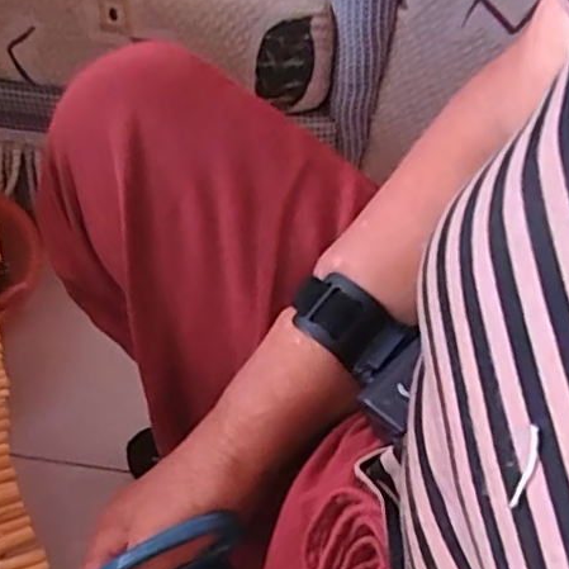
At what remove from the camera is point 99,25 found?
0.67 metres

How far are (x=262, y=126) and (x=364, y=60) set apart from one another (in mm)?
290

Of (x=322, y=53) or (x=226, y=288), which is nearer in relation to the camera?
(x=226, y=288)

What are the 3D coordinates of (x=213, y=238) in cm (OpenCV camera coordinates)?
(-4.1, -2.6, 40.6)

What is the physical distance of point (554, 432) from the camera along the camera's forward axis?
0.19 metres

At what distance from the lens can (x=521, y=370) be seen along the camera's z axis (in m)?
0.20

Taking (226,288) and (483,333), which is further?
(226,288)

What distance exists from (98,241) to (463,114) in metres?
0.22

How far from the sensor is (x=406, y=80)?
68.8 cm

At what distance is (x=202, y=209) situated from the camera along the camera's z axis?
0.41 metres

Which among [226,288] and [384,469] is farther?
[226,288]

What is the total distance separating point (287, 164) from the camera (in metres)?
0.42

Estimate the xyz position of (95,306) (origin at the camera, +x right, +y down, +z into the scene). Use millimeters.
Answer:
(-122, 14, 456)

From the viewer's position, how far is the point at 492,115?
35.0 centimetres

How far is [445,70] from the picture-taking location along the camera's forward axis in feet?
2.22

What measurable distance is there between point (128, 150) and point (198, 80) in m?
0.06

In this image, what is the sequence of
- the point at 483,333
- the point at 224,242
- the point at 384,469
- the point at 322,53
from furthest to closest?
1. the point at 322,53
2. the point at 224,242
3. the point at 384,469
4. the point at 483,333

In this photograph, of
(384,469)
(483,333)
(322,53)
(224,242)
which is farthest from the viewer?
(322,53)

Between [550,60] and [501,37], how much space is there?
369 millimetres

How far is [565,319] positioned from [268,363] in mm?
192

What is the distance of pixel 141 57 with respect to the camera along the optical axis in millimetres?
424

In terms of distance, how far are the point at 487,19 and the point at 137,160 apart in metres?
0.39

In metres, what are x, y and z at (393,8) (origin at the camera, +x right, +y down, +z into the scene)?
(0.098, -0.250, 0.641)
